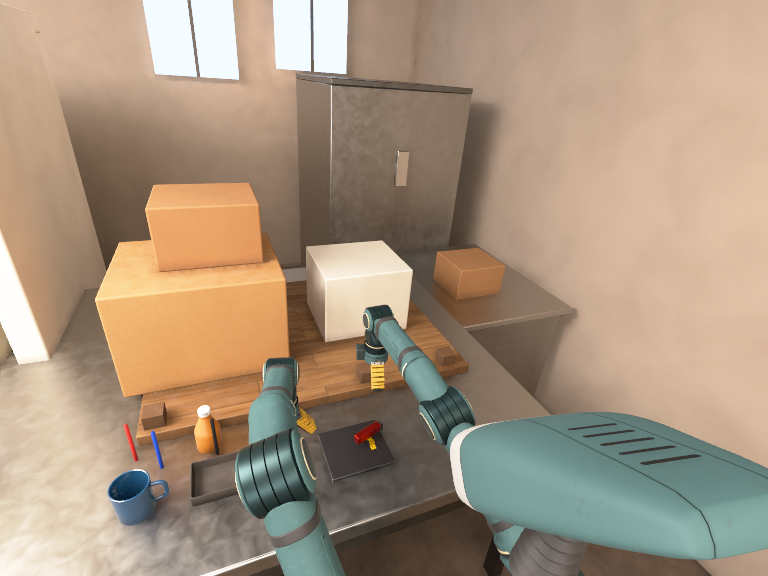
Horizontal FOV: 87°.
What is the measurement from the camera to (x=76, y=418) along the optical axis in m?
1.306

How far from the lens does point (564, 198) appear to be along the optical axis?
236.8 centimetres

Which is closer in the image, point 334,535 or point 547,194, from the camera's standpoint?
point 334,535

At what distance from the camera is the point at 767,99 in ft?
4.810

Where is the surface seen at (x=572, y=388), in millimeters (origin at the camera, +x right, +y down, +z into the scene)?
(1158, 618, 2481)

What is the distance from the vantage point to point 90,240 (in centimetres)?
220.4

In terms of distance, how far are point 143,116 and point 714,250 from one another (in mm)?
3840

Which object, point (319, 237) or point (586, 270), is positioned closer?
point (586, 270)

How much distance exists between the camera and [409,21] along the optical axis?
11.956ft

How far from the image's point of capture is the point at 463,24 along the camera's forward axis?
3.057m

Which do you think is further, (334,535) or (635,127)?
(635,127)

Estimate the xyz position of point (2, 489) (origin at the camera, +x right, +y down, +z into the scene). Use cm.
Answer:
(-102.1, 53.9, 108.0)

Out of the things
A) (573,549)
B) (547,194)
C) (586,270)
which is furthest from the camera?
(547,194)

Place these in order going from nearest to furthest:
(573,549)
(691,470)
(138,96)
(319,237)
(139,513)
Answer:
1. (691,470)
2. (573,549)
3. (139,513)
4. (319,237)
5. (138,96)

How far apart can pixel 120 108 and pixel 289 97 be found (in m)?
1.319

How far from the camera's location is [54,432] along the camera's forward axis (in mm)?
1252

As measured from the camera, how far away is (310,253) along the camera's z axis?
177.2cm

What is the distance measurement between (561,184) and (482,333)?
1.015 meters

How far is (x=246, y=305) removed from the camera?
135.5cm

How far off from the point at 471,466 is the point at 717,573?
229.7 centimetres

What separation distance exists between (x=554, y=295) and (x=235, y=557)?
2.194 metres

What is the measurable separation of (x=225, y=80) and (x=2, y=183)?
7.848ft

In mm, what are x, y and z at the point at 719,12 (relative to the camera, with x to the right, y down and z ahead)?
(1304, -1070, 1569)
